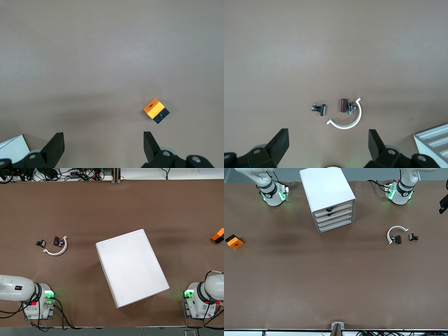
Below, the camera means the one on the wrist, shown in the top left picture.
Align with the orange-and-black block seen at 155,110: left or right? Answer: From the hand's current position, the orange-and-black block seen at 155,110 is to the right.
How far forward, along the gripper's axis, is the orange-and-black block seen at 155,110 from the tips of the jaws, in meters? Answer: The forward distance from the fingertips along the gripper's pointing direction to the orange-and-black block seen at 155,110 is 0.381 meters.
